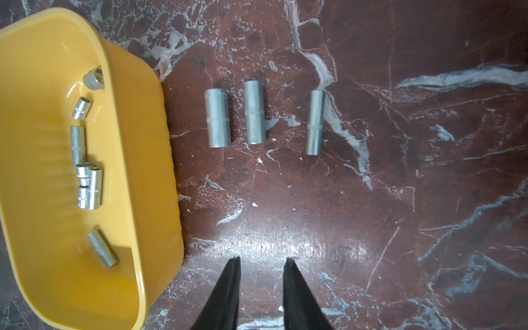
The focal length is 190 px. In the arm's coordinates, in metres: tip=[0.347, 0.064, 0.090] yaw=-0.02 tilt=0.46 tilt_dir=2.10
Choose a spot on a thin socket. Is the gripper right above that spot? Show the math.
Thin socket: pixel (253, 94)
Where the gripper would land: (282, 214)
Error right in the picture ≈ -0.023 m
Error up in the picture ≈ 0.098 m
Picture right, in the arm's axes = (cos(yaw), sin(yaw)) = (cos(-0.02), sin(-0.02)) = (1.000, -0.020)
Picture up, in the arm's axes = (-sin(yaw), cos(yaw)) = (0.020, 1.000)
Move = error right * picture right + error up * picture up = -0.023 * (1.000, -0.020) + 0.098 * (0.020, 1.000) = (-0.021, 0.098) m
Target = tip + move = (0.347, 0.064) + (-0.021, 0.098) = (0.326, 0.162) m
Length of the move = sqrt((-0.021)^2 + 0.098^2) = 0.100 m
Lined up (within 0.02 m)? 0.100 >= 0.02, so no
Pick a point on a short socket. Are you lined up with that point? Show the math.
Short socket: pixel (83, 106)
Where the gripper would land: (282, 214)
Error right in the picture ≈ -0.222 m
Error up in the picture ≈ 0.099 m
Picture right, in the arm's axes = (cos(yaw), sin(yaw)) = (cos(-0.02), sin(-0.02)) = (1.000, -0.020)
Picture up, in the arm's axes = (-sin(yaw), cos(yaw)) = (0.020, 1.000)
Move = error right * picture right + error up * picture up = -0.222 * (1.000, -0.020) + 0.099 * (0.020, 1.000) = (-0.220, 0.103) m
Target = tip + move = (0.347, 0.064) + (-0.220, 0.103) = (0.127, 0.167) m
Length of the move = sqrt((-0.220)^2 + 0.103^2) = 0.243 m
Lined up (within 0.02 m)? 0.243 >= 0.02, so no
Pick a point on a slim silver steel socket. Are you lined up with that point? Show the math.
Slim silver steel socket: pixel (314, 132)
Where the gripper would land: (282, 214)
Error right in the picture ≈ 0.026 m
Error up in the picture ≈ 0.070 m
Picture right, in the arm's axes = (cos(yaw), sin(yaw)) = (cos(-0.02), sin(-0.02)) = (1.000, -0.020)
Picture up, in the arm's axes = (-sin(yaw), cos(yaw)) = (0.020, 1.000)
Move = error right * picture right + error up * picture up = 0.026 * (1.000, -0.020) + 0.070 * (0.020, 1.000) = (0.027, 0.069) m
Target = tip + move = (0.347, 0.064) + (0.027, 0.069) = (0.374, 0.133) m
Length of the move = sqrt(0.027^2 + 0.069^2) = 0.074 m
Lined up (within 0.02 m)? 0.074 >= 0.02, so no
